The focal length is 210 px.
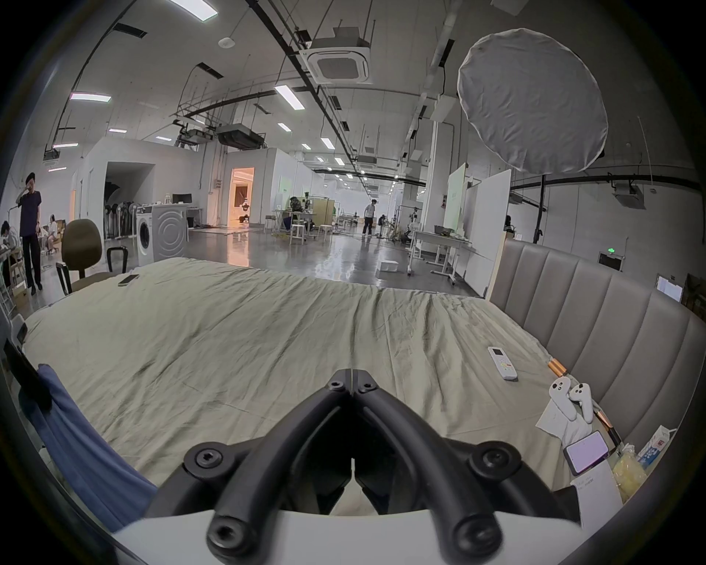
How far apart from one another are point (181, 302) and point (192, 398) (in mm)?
437

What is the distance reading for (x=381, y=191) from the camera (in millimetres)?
6777

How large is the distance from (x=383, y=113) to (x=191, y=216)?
732.2 centimetres

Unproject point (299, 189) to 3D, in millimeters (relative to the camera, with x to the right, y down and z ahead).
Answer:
(-2042, -3520, 7196)

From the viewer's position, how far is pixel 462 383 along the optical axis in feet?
1.31

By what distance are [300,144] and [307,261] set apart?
19.653 ft

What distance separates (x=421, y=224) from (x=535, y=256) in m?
5.40

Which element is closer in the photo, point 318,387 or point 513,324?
point 318,387

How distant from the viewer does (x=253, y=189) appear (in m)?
6.30

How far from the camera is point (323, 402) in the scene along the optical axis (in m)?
0.08

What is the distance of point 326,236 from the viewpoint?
6343 millimetres

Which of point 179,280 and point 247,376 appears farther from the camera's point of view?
point 179,280

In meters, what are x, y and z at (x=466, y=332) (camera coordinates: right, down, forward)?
(0.381, 0.169, 0.628)

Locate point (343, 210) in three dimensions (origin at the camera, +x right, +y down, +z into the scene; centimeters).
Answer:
(-34.8, -256.5, 713.4)

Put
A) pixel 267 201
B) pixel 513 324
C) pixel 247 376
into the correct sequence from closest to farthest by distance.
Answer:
1. pixel 247 376
2. pixel 513 324
3. pixel 267 201

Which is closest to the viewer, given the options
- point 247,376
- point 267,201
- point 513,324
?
point 247,376

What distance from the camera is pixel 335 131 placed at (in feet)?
18.30

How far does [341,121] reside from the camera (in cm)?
612.5

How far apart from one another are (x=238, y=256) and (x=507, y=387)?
3.97 m

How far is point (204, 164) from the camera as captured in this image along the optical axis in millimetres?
5299

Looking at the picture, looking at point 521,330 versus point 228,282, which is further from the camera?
point 228,282

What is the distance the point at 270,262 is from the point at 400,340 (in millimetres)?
3084

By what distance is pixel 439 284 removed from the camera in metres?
3.08
